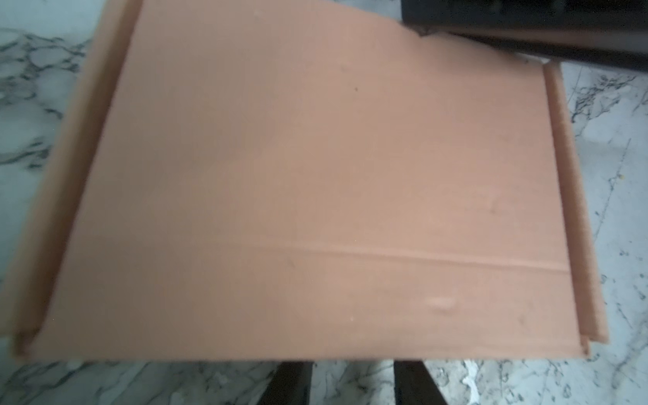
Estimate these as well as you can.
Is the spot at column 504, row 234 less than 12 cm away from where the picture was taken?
yes
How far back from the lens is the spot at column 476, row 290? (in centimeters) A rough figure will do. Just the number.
7
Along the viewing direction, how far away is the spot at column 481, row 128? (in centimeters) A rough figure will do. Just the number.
8
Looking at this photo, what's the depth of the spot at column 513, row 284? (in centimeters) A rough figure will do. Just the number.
7
